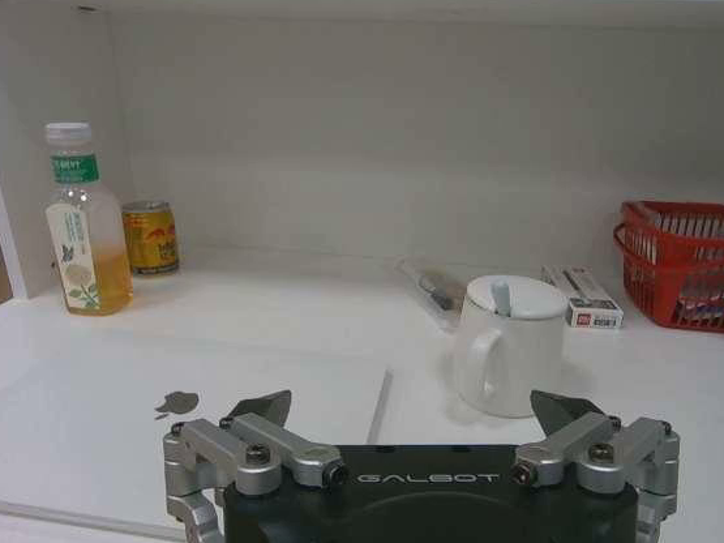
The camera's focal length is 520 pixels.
Relative to the camera, the spot at pixel (719, 214) sits at a depth of 66.8 cm.
The spot at pixel (532, 184) has a depth from the camera of 70.9 cm.
Of the spot at pixel (459, 387) and the spot at pixel (406, 200), the one nearer the lens is the spot at pixel (459, 387).
The estimated distance from the spot at pixel (692, 260) to the spot at pixel (406, 200) is 37.1 cm.
The spot at pixel (692, 260) sits deeper in the scene than the spot at pixel (699, 483), by 17.9 cm.
Taking depth into account, the spot at pixel (722, 487) and the spot at pixel (532, 184) are 45.3 cm apart.
